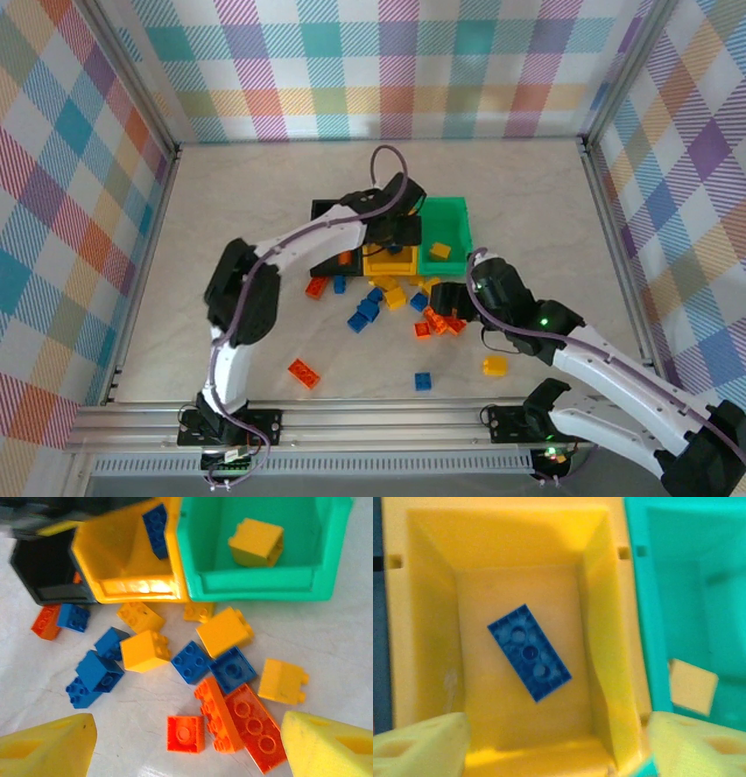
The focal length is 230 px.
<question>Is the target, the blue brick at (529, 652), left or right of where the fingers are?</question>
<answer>Left.</answer>
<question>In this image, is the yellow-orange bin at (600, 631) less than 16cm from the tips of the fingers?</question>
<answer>Yes.</answer>
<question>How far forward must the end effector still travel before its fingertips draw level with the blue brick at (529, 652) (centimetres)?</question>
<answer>About 7.3cm.</answer>
